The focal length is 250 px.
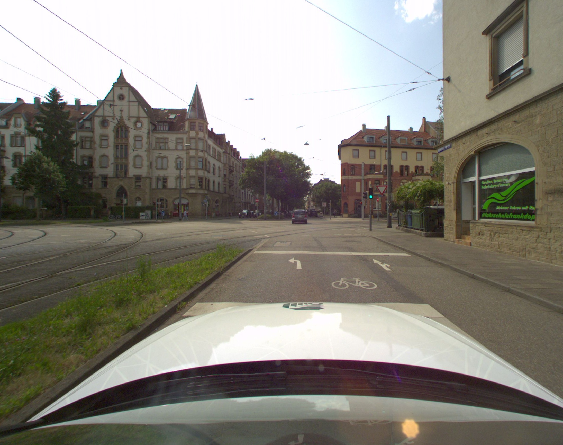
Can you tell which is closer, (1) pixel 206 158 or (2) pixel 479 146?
(2) pixel 479 146

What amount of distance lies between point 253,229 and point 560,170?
1688 centimetres

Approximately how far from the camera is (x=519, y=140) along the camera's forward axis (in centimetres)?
694

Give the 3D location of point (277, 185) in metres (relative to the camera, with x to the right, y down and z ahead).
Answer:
(-0.54, -6.29, 42.68)

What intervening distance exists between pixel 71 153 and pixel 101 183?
6.42m

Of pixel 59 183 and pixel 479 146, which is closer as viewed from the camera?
pixel 479 146

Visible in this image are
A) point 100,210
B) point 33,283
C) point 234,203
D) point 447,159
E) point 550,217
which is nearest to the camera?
point 33,283

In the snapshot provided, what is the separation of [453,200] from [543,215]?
13.6 feet

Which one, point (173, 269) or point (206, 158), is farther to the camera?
point (206, 158)

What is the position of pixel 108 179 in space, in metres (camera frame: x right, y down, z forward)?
(-30.23, -7.55, 45.89)

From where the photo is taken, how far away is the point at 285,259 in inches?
299

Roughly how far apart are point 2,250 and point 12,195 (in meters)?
51.9

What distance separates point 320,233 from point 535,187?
34.5 ft

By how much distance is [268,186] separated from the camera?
42.3 metres

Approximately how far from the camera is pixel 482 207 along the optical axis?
29.5 ft

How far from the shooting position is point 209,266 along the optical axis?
246 inches

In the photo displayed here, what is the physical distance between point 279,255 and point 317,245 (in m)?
2.87

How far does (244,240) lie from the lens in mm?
12518

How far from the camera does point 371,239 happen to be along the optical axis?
42.2 feet

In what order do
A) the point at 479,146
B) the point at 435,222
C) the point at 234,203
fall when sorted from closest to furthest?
the point at 479,146 < the point at 435,222 < the point at 234,203

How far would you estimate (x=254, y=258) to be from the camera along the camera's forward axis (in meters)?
7.78

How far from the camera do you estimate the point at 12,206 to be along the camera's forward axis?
47.2m

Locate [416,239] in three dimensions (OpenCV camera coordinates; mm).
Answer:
(6711, 824, 11936)
